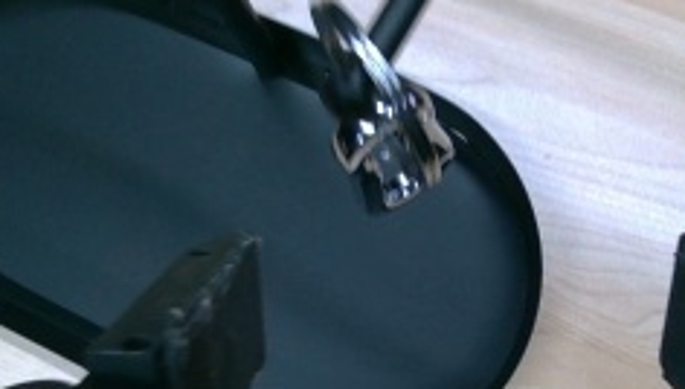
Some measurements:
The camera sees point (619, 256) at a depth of 0.254 meters.
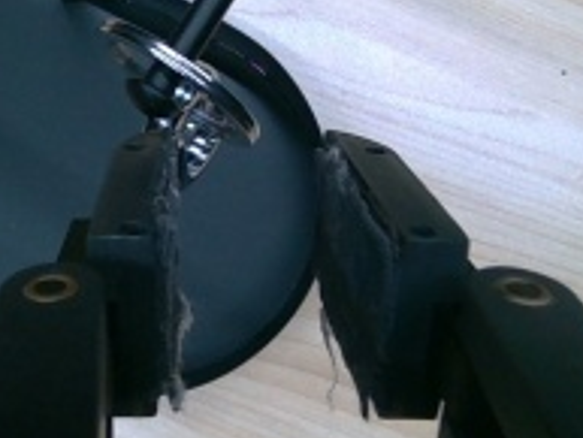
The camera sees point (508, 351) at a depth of 0.068 meters.
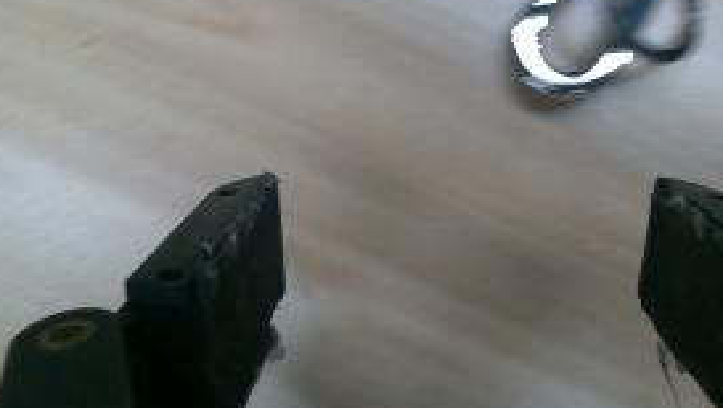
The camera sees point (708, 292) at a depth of 0.077 meters.
